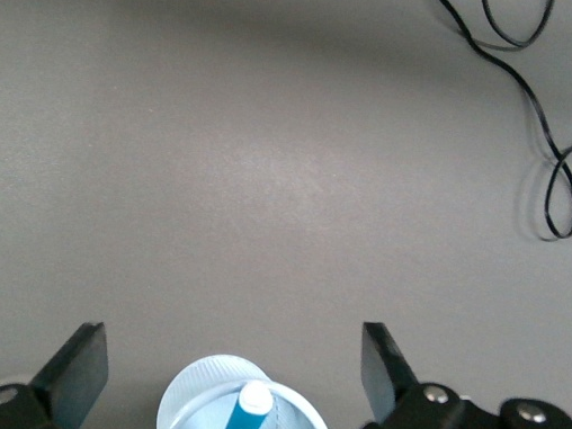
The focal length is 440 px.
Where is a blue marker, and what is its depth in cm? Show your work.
Position in the image: (242, 419)
Opposite edges: (231, 415), (260, 427)
Size in pixels = sqrt((260 - 231)^2 + (427 - 415)^2) = 31 px
True size: about 1.5 cm
Depth = focal length * true size / size in pixels = 440 * 1.5 / 31 = 21.3 cm
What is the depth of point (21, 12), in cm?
31.6
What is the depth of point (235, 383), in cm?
20.7
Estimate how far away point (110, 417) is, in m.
0.28
